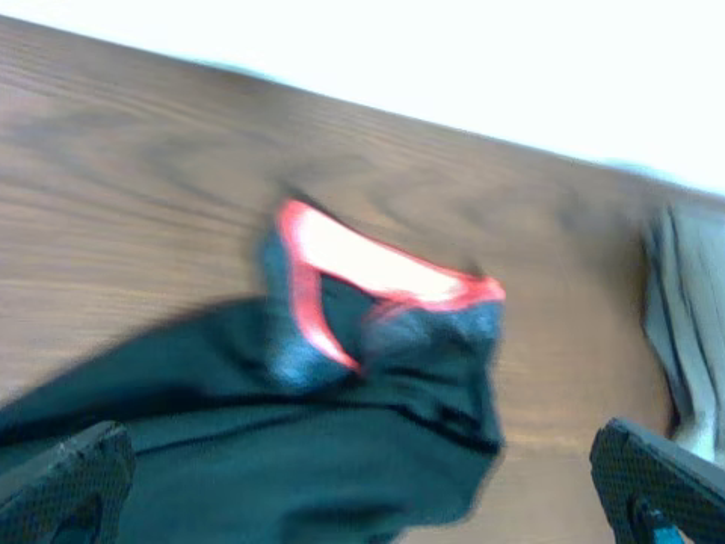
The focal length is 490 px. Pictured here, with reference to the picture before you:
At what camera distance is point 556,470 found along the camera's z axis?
0.489 meters

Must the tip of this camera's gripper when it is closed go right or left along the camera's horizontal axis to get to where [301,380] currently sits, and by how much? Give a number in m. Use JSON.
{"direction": "left", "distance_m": 0.050}

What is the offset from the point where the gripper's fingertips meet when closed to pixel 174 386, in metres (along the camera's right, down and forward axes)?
(-0.141, 0.052, 0.274)

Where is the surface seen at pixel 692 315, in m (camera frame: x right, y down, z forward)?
(0.386, 0.050, 0.568)

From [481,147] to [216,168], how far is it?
0.291 metres

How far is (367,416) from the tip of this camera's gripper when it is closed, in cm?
33.1

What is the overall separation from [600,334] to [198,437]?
0.440m

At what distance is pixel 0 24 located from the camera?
38.1 cm

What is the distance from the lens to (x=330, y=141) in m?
0.474

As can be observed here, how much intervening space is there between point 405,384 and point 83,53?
15.26 inches

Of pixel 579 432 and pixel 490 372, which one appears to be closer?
pixel 490 372

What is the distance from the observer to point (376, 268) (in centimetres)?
45.9

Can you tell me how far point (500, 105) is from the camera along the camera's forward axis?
0.525m

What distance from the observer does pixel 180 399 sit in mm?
368

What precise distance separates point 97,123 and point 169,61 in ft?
0.283

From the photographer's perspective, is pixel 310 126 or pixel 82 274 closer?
pixel 82 274

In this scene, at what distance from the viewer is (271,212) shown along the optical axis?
1.422ft

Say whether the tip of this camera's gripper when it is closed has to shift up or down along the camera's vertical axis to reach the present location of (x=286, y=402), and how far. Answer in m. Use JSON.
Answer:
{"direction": "down", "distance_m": 0.071}

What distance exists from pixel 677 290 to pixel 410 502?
407mm

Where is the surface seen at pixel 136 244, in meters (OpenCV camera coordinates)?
(-0.177, -0.022, 0.384)

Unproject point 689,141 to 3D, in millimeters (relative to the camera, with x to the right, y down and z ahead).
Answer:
(404, -162, 600)

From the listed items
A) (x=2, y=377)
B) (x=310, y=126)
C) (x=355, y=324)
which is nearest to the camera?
(x=2, y=377)

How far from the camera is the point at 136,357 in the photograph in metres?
0.364

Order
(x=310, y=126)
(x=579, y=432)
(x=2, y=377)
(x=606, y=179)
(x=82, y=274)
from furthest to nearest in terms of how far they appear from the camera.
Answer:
1. (x=606, y=179)
2. (x=579, y=432)
3. (x=310, y=126)
4. (x=82, y=274)
5. (x=2, y=377)

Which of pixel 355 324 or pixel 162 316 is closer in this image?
pixel 162 316

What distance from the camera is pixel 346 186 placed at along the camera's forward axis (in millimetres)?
469

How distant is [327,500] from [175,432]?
0.131 meters
